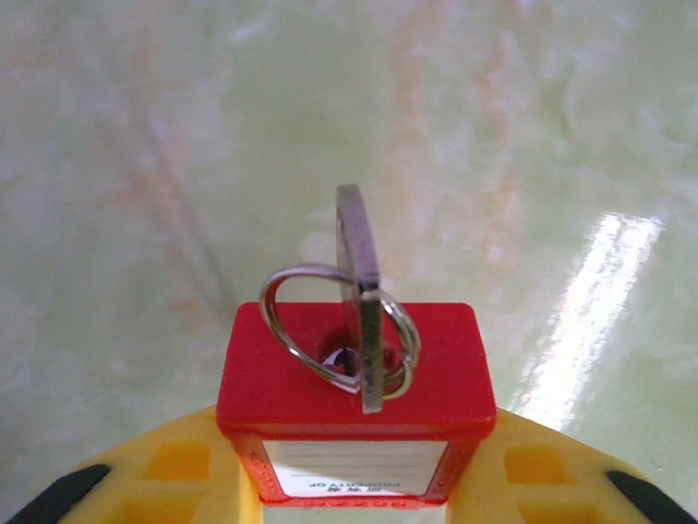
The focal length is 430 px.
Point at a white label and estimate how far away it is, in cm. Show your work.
Position in the image: (311, 468)
Opposite edges: (274, 468), (435, 468)
Size in pixels = 435 − 274 = 161 px
True size ≈ 2.7 cm
Depth = focal length × true size ÷ size in pixels = 430 × 2.7 ÷ 161 = 7.2 cm
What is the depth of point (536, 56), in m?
0.161
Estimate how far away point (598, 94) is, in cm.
16.0
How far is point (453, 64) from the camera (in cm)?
16.2
